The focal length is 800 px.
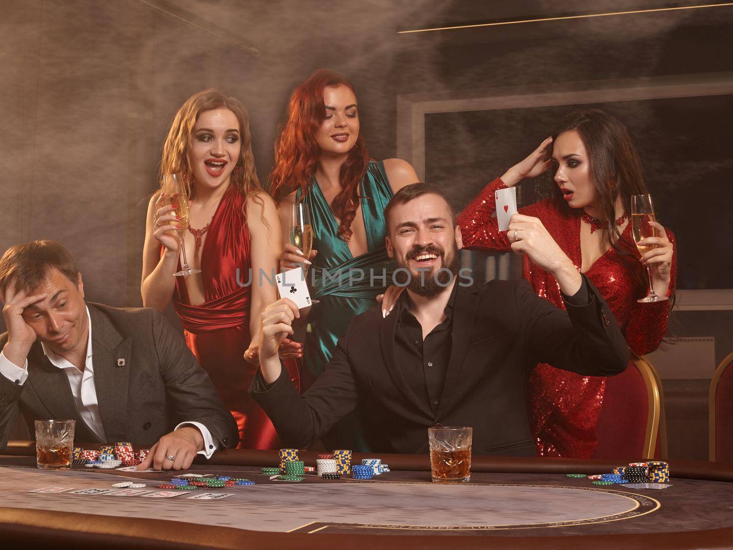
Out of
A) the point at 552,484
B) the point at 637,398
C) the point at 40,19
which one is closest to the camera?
the point at 552,484

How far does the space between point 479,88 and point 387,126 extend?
0.33m

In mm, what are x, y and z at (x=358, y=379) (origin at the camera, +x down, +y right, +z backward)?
(297, -24, -2287)

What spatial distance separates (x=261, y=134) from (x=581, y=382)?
1.37 metres

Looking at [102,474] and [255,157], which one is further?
[255,157]

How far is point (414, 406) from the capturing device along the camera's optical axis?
2.19 meters

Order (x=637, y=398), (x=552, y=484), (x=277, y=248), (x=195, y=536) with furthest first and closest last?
(x=277, y=248) > (x=637, y=398) > (x=552, y=484) > (x=195, y=536)

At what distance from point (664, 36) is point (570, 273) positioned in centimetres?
104

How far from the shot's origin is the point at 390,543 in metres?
0.85

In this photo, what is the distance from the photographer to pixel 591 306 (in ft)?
6.23

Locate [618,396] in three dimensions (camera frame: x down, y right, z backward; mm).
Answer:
(334, 691, -2207)

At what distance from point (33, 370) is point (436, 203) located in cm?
136

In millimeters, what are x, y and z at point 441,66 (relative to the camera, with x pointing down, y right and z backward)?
(-703, 253, -2700)

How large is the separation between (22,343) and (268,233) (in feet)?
2.82

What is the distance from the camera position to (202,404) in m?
2.26

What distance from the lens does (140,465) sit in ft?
5.55

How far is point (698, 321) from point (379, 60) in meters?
1.33

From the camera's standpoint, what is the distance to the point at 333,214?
8.70 feet

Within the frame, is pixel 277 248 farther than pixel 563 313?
Yes

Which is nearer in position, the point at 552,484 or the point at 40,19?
the point at 552,484

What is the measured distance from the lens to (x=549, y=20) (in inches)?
103

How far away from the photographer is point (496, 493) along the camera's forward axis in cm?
133

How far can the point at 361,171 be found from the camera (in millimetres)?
2672
